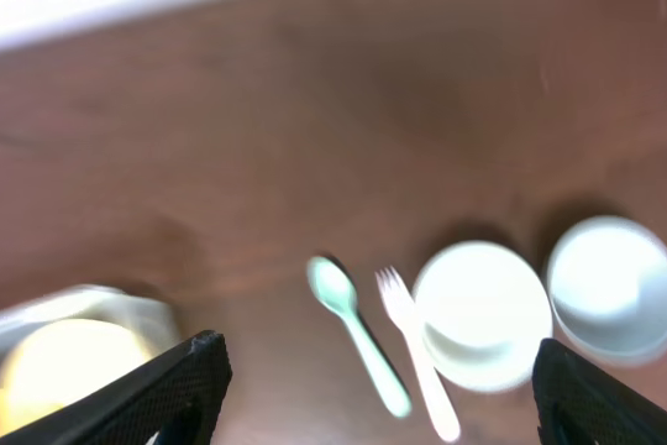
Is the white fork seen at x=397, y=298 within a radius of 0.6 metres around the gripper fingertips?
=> Yes
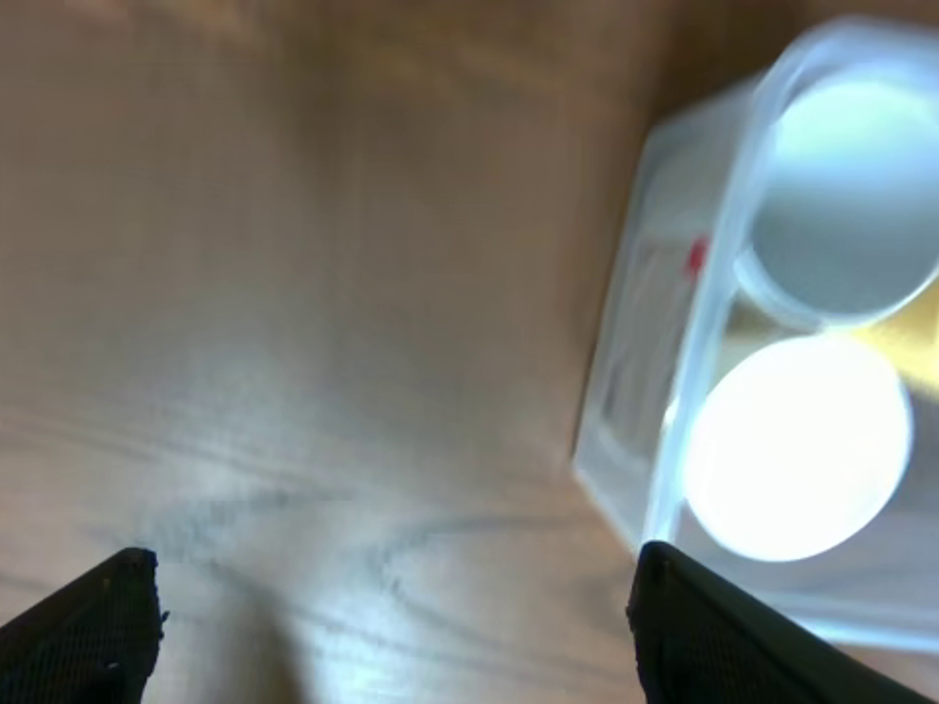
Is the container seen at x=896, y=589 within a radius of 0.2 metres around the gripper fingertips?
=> No
